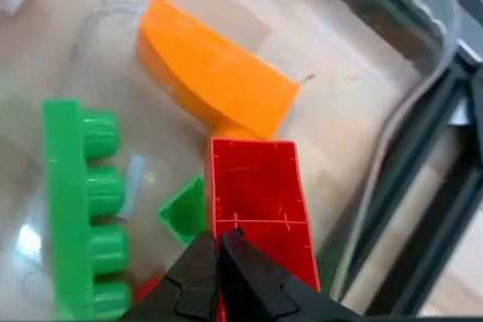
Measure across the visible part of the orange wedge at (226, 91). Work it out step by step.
True size ≈ 9.5 cm
Endpoints: (139, 36), (280, 125)
Apparent size = √((280 - 139)² + (125 - 36)²) = 167 px
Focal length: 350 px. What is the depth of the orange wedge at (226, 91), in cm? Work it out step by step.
Depth = focal length × true size / apparent size = 350 × 9.5 / 167 = 19.9 cm
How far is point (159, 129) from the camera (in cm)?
22.4
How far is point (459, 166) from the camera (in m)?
0.266
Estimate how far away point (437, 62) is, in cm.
25.5
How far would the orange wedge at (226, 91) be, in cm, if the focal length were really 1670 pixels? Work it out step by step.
Depth = focal length × true size / apparent size = 1670 × 9.5 / 167 = 95.0 cm
